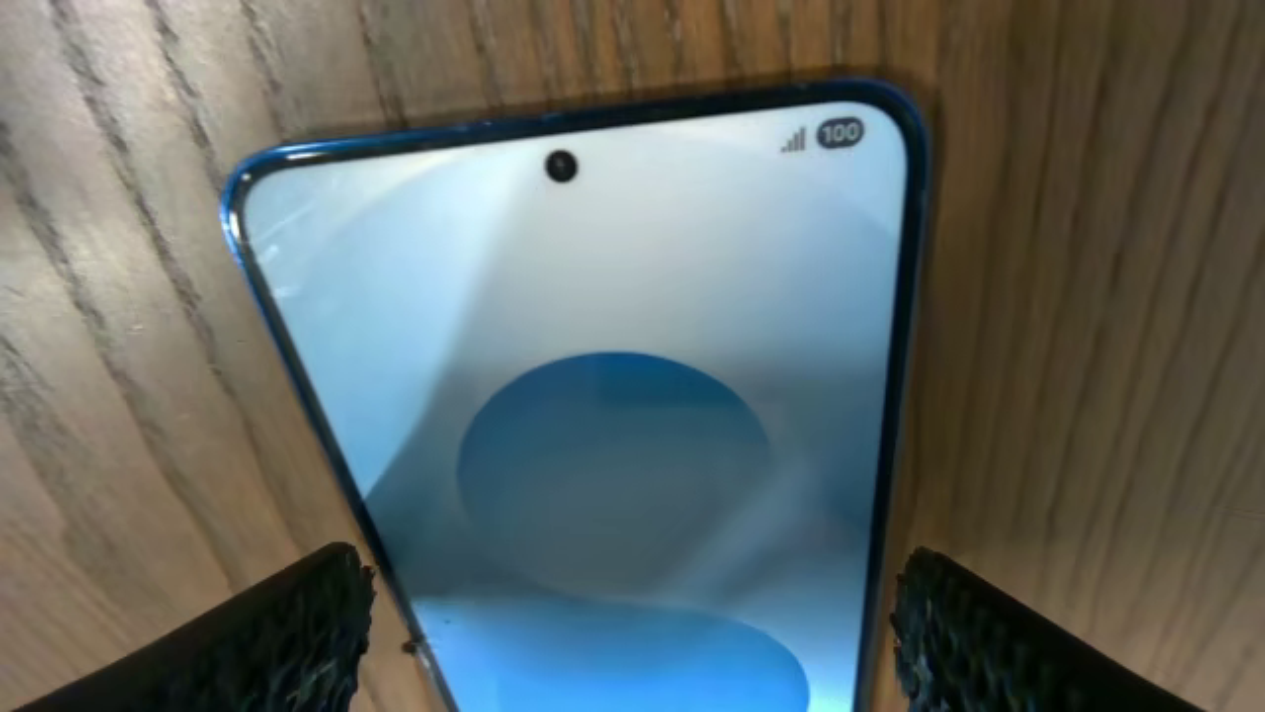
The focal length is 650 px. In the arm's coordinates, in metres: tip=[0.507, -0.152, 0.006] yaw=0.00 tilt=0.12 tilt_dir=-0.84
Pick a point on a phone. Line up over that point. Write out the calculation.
Phone: at (595, 356)
Spot straight below the gripper: (628, 552)
Offset right in the image ~ -0.005 m
Offset up in the image ~ 0.035 m
Image right, in the arm's axes = (cos(yaw), sin(yaw)) = (cos(0.00), sin(0.00)) = (1.000, 0.000)
Image up, in the arm's axes = (-sin(yaw), cos(yaw)) = (0.000, 1.000)
Move = offset right * image right + offset up * image up = -0.005 * (1.000, 0.000) + 0.035 * (0.000, 1.000) = (-0.005, 0.035) m
Goal = tip + move = (0.507, -0.152) + (-0.005, 0.035) = (0.502, -0.117) m
Distance to move = sqrt((-0.005)**2 + 0.035**2) = 0.035 m
Lined up already (within 0.02 m)? 0.035 >= 0.02, so no
